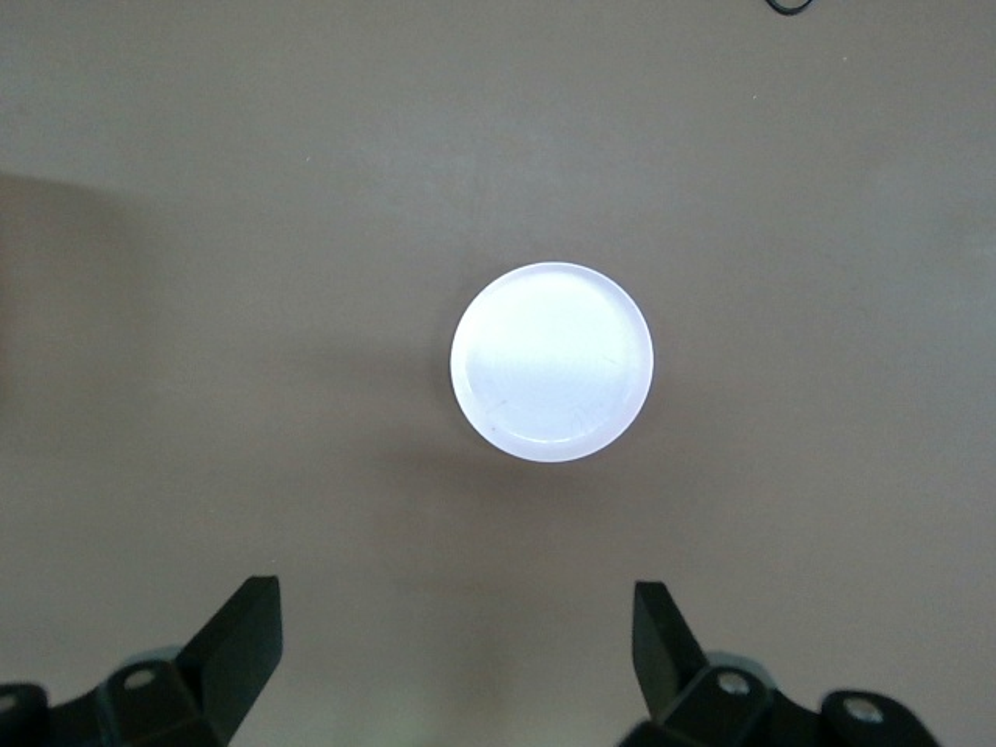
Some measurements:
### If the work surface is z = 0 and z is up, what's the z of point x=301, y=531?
0.0in

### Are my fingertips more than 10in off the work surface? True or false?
true

